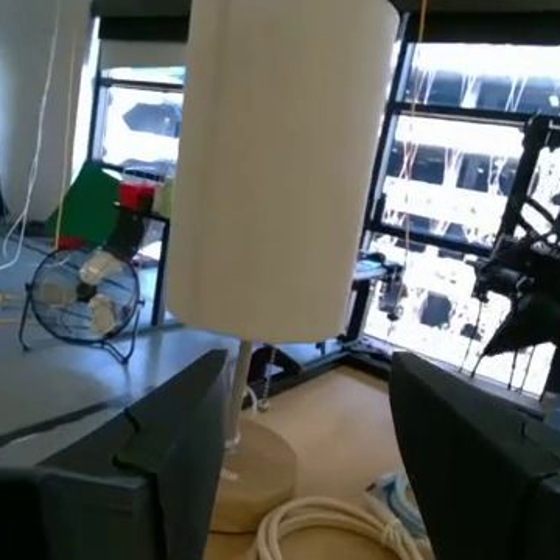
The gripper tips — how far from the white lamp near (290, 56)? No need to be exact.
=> ~28 centimetres
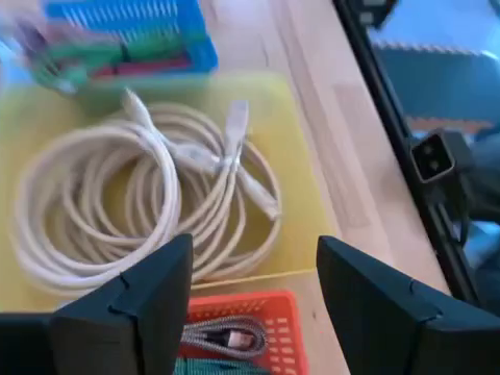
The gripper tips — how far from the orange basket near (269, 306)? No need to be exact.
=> ~16 centimetres
